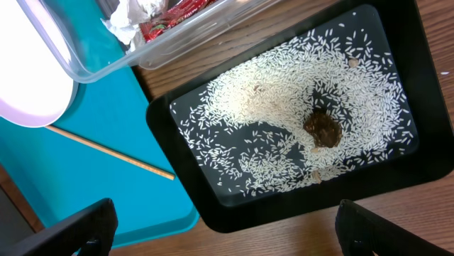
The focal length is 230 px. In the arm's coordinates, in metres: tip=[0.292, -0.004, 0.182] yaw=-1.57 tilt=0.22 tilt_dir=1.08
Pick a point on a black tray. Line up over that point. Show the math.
Black tray: at (423, 166)
Spot straight below the gripper: (257, 106)
Error right in the image ≈ 0.178 m
Error up in the image ≈ -0.054 m
Image right, in the arm's axes = (cos(yaw), sin(yaw)) = (cos(-1.57), sin(-1.57)) = (0.001, -1.000)
Image up, in the arm's axes = (-sin(yaw), cos(yaw)) = (1.000, 0.001)
Move = error right × image right + error up × image up = 0.178 × (0.001, -1.000) + (-0.054) × (1.000, 0.001) = (-0.054, -0.178) m
New position = tip + move = (0.292, -0.004) + (-0.054, -0.178) = (0.238, -0.182) m
Length of the move = √((-0.054)² + (-0.178)²) = 0.186 m
Already lined up (within 0.02 m)? 0.186 ≥ 0.02, so no
